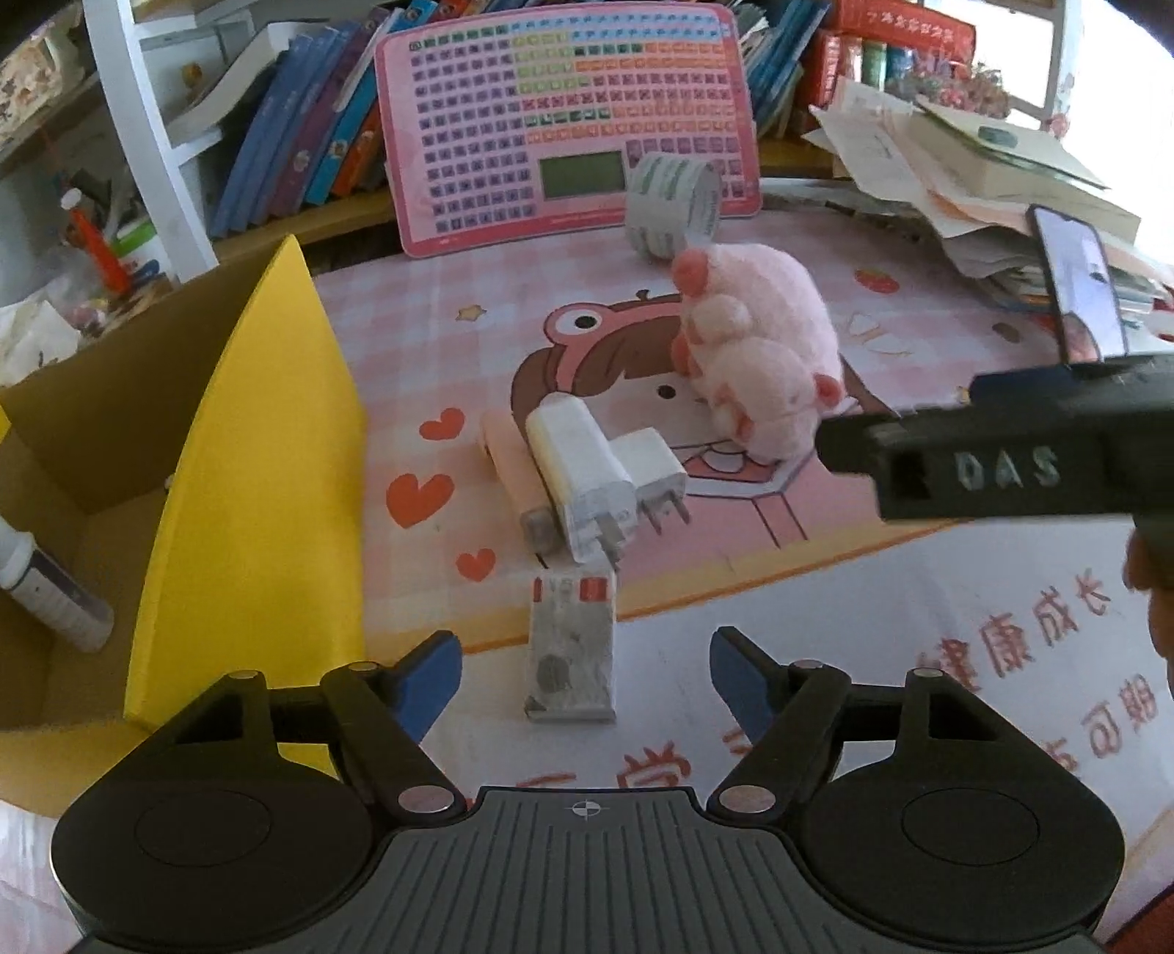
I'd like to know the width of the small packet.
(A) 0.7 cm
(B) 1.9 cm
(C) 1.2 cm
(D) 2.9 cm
D
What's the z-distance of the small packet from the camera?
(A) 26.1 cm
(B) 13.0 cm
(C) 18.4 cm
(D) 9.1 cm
C
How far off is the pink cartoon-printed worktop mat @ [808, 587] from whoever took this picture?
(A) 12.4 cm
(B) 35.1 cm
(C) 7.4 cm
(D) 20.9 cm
D
